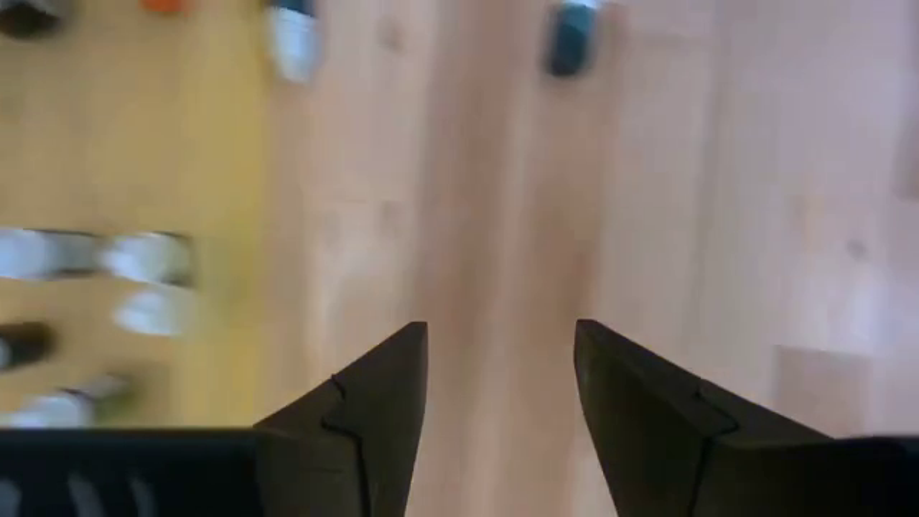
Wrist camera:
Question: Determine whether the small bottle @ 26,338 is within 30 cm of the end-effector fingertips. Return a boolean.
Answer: true

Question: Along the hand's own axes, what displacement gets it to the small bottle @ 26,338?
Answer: left: 18.4 cm, down: 3.5 cm and forward: 6.5 cm

